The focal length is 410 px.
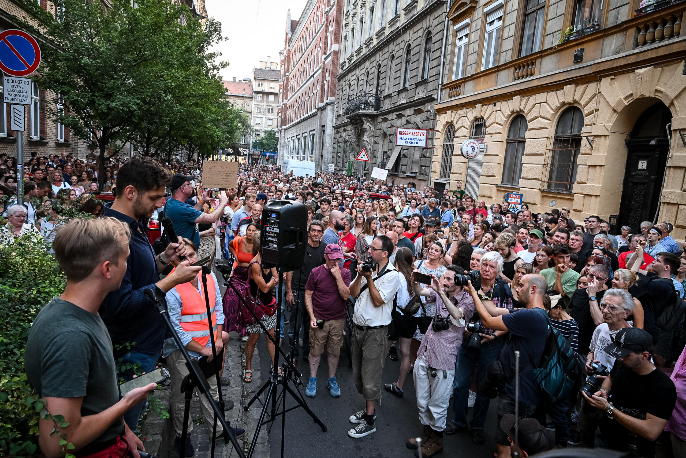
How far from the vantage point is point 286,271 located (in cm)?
335

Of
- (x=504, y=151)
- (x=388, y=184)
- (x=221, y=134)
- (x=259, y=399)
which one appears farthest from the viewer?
(x=221, y=134)

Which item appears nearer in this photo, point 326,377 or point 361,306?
point 361,306

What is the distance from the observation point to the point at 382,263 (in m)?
4.59

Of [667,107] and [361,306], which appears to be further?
[667,107]

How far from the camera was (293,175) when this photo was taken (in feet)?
96.1

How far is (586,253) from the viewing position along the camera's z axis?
293 inches

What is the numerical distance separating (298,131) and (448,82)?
1786 inches

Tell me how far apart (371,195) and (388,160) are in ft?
35.6

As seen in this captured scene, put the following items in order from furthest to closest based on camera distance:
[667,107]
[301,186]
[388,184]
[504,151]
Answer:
[388,184], [301,186], [504,151], [667,107]

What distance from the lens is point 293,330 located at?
6398mm

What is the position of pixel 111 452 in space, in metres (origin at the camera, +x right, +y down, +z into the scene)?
(-1.13, 1.09, 2.02)

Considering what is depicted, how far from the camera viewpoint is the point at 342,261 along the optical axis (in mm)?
5109

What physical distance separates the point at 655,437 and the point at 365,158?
57.2 feet

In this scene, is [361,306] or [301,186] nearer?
[361,306]

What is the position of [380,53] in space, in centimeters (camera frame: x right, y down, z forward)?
(261, -1203, 2841)

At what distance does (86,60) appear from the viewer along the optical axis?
9.83 m

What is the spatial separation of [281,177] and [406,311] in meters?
23.4

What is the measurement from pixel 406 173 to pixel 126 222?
68.0 feet

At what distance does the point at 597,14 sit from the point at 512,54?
3438 millimetres

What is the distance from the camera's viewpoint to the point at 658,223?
9188mm

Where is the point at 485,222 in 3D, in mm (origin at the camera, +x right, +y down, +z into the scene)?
(2819, -128, 8195)

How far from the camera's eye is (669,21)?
28.9ft
